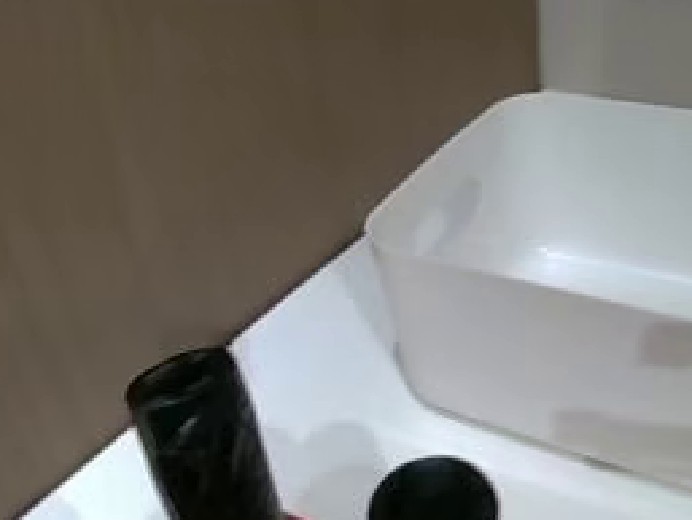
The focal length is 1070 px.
depth from camera for the spot at pixel (x=521, y=192)
Use centimeters. roughly 71.8cm
depth from camera for the spot at pixel (x=324, y=270)
Use centimeters. roughly 76.8cm
depth from camera for the spot at pixel (x=33, y=1)
Use centimeters. roughly 52.1cm
depth from camera for the spot at pixel (x=130, y=375)
Use centimeters. roughly 62.8cm
depth from camera for the spot at pixel (x=464, y=502)
Use centimeters. roughly 33.7cm
depth from camera for the spot at pixel (x=539, y=230)
Use centimeters. roughly 73.2cm
how about the spot at pixel (x=582, y=238), is it farther than 200cm from the camera
(yes/no) no
